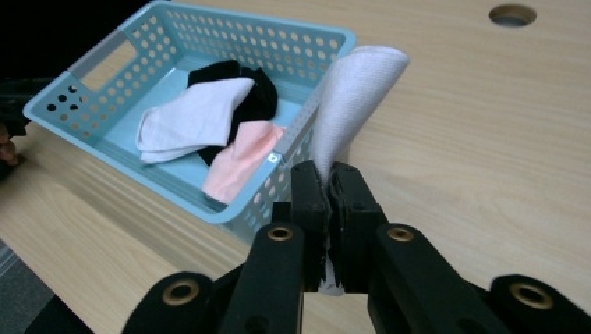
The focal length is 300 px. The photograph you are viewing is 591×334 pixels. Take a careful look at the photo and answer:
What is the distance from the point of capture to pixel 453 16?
1.263ft

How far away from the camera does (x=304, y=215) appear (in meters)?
0.078

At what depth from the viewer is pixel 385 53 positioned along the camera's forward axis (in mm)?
91

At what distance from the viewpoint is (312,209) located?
3.09 inches

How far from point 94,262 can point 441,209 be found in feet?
1.082

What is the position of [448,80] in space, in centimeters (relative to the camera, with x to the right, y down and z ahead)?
(16.8, -9.5, 33.1)

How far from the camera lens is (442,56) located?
351 mm

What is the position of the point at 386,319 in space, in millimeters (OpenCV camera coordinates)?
(20, 34, 67)

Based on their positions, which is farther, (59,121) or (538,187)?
(59,121)

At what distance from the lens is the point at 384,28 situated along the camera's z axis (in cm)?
39.9

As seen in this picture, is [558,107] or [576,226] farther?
[558,107]

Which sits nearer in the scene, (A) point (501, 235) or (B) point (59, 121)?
(A) point (501, 235)

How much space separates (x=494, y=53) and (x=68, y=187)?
515mm

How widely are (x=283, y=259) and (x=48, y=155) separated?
463 mm

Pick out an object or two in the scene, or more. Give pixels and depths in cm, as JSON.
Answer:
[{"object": "pink sock", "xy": [240, 160], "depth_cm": 30.3}, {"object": "white sock", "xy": [188, 118], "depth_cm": 33.1}, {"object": "grey-white sock", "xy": [356, 89], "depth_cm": 9.4}, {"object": "black sock", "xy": [258, 95], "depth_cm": 33.8}, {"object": "light blue perforated basket", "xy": [94, 56], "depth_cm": 35.2}]

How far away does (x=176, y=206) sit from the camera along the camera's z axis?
0.313 m

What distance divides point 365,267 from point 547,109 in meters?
0.317

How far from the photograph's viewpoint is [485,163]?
0.271 metres
